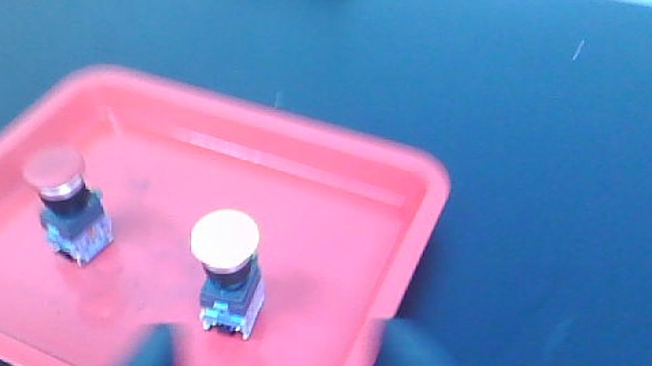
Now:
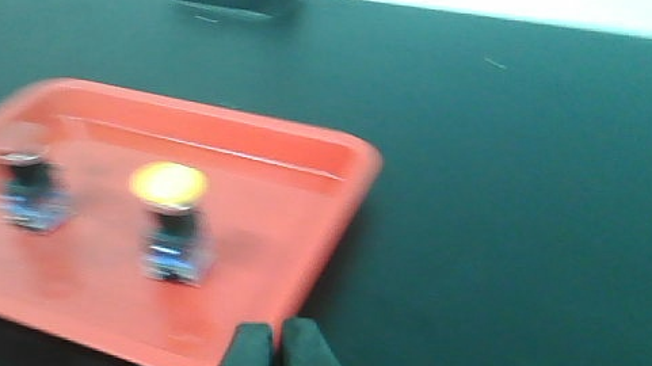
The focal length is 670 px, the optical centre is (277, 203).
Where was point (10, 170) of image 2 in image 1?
[47, 202]
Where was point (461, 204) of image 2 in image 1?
[540, 237]
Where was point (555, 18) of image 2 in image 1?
out of view
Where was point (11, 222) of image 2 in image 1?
[50, 250]
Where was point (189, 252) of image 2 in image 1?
[243, 307]
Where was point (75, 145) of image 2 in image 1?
[113, 151]
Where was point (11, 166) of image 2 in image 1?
[49, 200]
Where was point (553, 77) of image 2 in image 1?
[639, 72]
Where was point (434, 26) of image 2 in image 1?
[502, 0]
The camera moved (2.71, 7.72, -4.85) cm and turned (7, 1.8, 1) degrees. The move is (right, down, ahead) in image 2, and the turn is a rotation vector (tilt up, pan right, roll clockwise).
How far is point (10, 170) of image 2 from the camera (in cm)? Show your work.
In image 1: (47, 202)
Lens distortion: small
Corrected for the turn = (47, 202) rotated by (-7, -1.8, -1) degrees = (22, 289)
Shift in y = 289 - 170 = 119 px
Pixels from centre = 289 - 203 = 86 px
Depth = (focal length * move down - pixels from centre * move ahead) / shift = (670 * 7.72 - 86 * (-4.85)) / 119 = (5172.4 - (-417.1)) / 119 = 5589.5 / 119 = 47.0 cm
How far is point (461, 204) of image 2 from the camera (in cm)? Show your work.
In image 1: (540, 237)
Lens distortion: small
Corrected for the turn = (540, 237) rotated by (-7, -1.8, -1) degrees = (521, 315)
Shift in y = 315 - 204 = 111 px
Pixels from centre = 315 - 203 = 112 px
Depth = (focal length * move down - pixels from centre * move ahead) / shift = (670 * 7.72 - 112 * (-4.85)) / 111 = (5172.4 - (-543.2)) / 111 = 5715.6 / 111 = 51.5 cm
